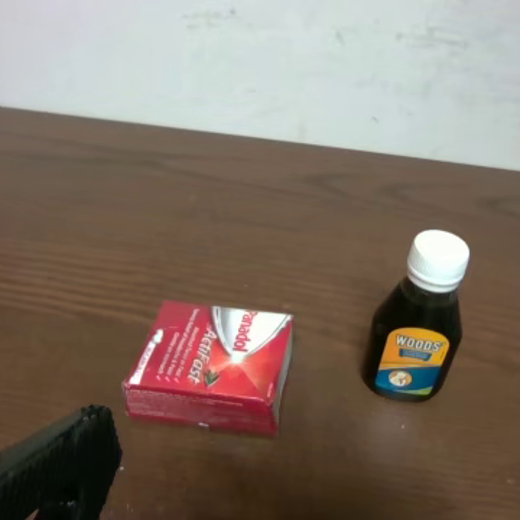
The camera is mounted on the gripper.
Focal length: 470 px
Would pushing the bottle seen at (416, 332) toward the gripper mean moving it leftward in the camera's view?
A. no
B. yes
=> B.
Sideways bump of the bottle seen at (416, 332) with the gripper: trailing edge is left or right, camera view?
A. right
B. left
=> B.
